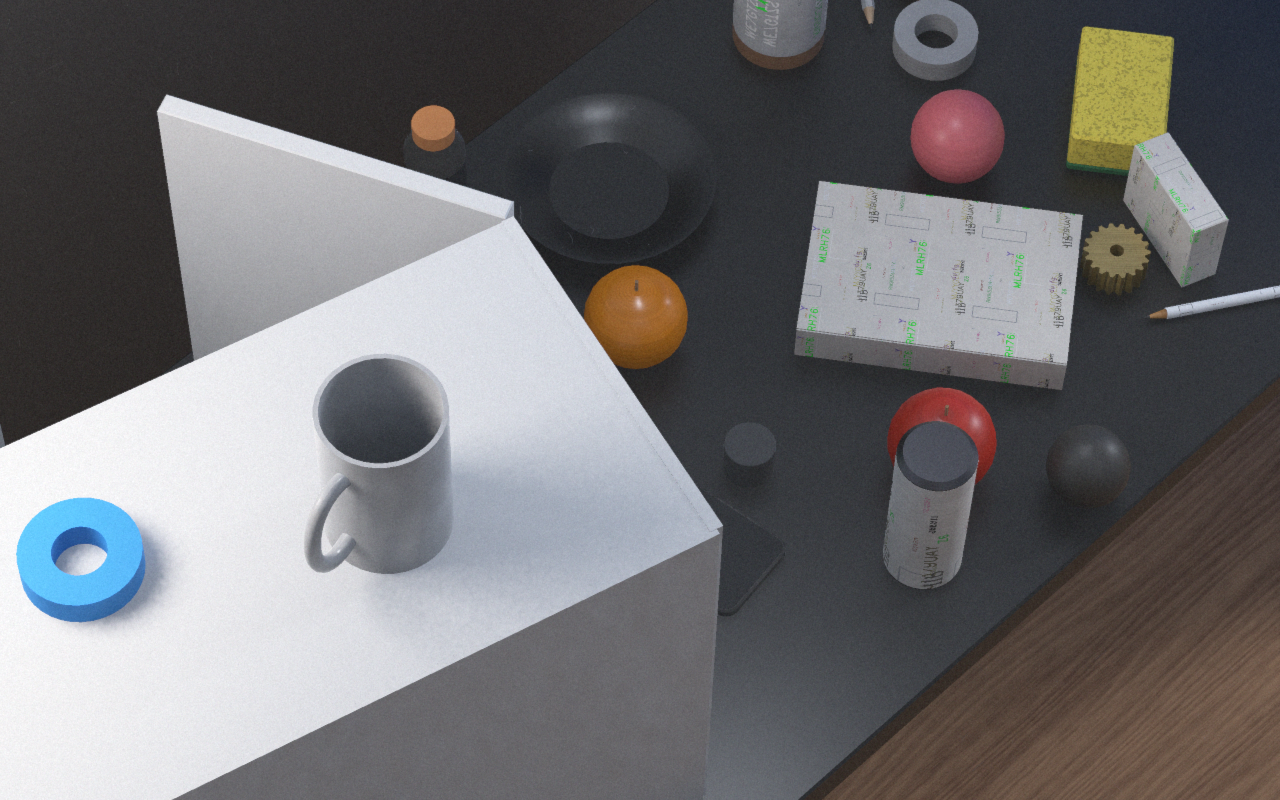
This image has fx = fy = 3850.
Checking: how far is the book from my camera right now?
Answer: About 9 ft.
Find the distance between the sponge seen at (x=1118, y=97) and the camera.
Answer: About 9 ft.
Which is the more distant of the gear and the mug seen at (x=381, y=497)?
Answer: The gear.
